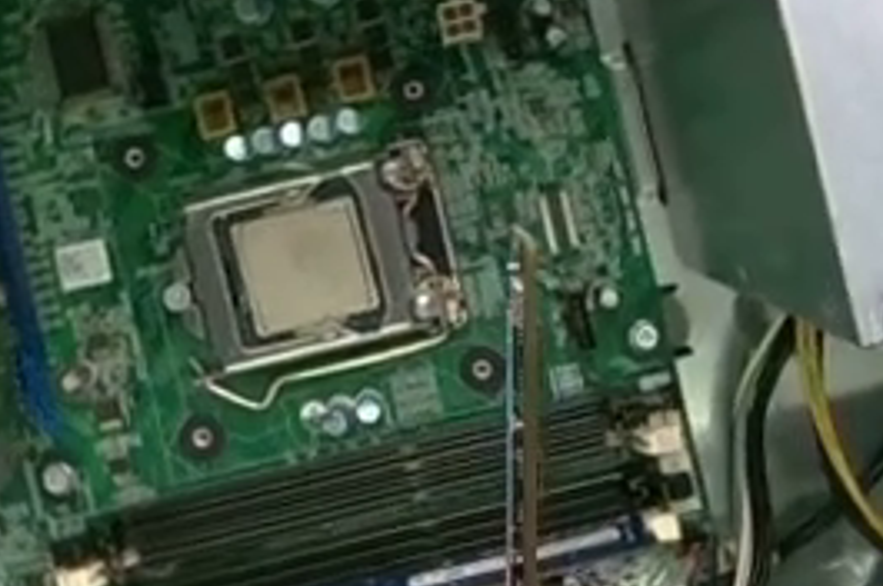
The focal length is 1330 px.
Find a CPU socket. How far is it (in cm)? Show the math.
Position in the image: (314, 268)
Endpoints: (198, 293), (443, 232)
Span in the image = √((443 - 198)² + (293 - 232)²) = 252 px
Real span ≈ 6.5 cm
Distance = focal length × real span / span in the image = 1330 × 6.5 / 252 = 34.3 cm
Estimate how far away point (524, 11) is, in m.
0.35
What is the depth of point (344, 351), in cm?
34.2
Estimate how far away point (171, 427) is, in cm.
34.4
